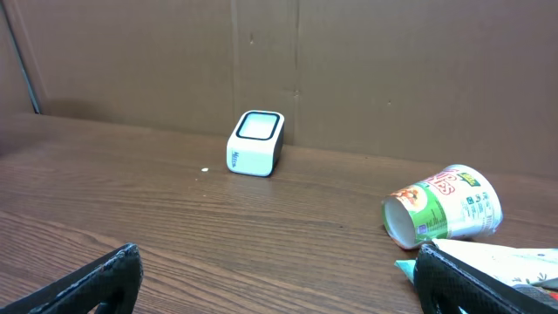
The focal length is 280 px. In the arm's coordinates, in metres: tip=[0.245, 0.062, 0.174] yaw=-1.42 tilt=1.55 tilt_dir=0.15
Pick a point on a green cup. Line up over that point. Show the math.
Green cup: at (442, 216)
Going straight down, the gripper lands: below the picture
Offset right in the picture ≈ 0.193 m
Offset up in the picture ≈ 0.195 m
Picture right, in the arm's axes = (cos(yaw), sin(yaw)) = (cos(-1.42), sin(-1.42)) = (0.150, -0.989)
Picture up, in the arm's axes = (-sin(yaw), cos(yaw)) = (0.989, 0.150)
Move = offset right × picture right + offset up × picture up = 0.193 × (0.150, -0.989) + 0.195 × (0.989, 0.150) = (0.222, -0.162) m
New position = tip + move = (0.245, 0.062) + (0.222, -0.162) = (0.467, -0.100) m
Distance to move = √(0.222² + (-0.162)²) = 0.275 m
Lined up to begin with (within 0.02 m)? 0.275 ≥ 0.02, so no
